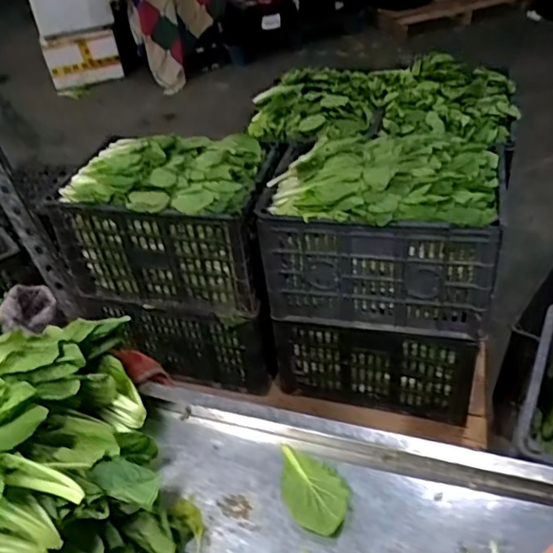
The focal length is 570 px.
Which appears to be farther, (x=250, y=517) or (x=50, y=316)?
(x=50, y=316)

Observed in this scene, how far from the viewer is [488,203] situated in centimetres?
108.3

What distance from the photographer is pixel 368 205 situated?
109.5 cm

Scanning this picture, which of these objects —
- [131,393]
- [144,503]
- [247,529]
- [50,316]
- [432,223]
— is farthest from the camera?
[432,223]

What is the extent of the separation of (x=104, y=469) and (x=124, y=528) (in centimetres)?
5.9

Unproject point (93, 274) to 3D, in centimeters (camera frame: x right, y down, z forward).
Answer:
(-44.9, -0.5, 139.2)

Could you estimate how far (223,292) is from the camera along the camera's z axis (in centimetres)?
132.0

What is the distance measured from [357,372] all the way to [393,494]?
0.834 metres

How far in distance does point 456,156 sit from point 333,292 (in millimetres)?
390

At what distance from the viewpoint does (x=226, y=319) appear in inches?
52.58

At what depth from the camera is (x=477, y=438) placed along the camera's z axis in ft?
4.537

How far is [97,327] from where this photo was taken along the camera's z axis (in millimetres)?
613

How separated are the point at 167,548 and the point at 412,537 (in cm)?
22.5

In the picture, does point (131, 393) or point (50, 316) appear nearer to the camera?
point (131, 393)

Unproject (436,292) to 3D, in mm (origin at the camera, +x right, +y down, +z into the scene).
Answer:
(328, 33, 1163)

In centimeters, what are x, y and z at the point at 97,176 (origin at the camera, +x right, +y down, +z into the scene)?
(-40.2, -22.4, 127.1)

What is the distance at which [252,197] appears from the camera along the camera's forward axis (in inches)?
47.74

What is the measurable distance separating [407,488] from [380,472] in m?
0.030

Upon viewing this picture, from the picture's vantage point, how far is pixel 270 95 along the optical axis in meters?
1.519

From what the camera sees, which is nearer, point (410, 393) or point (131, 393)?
point (131, 393)

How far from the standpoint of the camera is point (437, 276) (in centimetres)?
113.6

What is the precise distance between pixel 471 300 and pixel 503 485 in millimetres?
639

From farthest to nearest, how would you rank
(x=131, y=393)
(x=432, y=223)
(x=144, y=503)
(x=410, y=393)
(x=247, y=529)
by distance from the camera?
(x=410, y=393)
(x=432, y=223)
(x=131, y=393)
(x=247, y=529)
(x=144, y=503)
